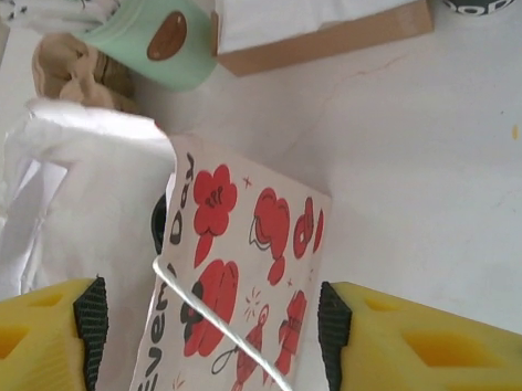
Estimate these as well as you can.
- If the camera faces along -z, as in OpenGL, which would have the smaller z coordinate, the mint-green cup or the white handle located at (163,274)?
= the mint-green cup
- Cutting a taut straight cable from the camera to each object, which object, the mint-green cup or the white handle, gets the longer cable?
= the mint-green cup
- If the gripper closed right now aiming at the mint-green cup, on which side of the mint-green cup, from the camera's view, would the gripper close, right or left?
= right
- Assuming grippers parked at each side edge of the image and the closer one picks things up, will the left gripper pick up the mint-green cup?
= yes
- In normalised coordinates running from -1 at the right edge to +1 at the left edge, is the white handle's horizontal coordinate negative or positive?
= positive
- If the camera had to face the white handle squarely, which way would it rotate, right or left?
= left
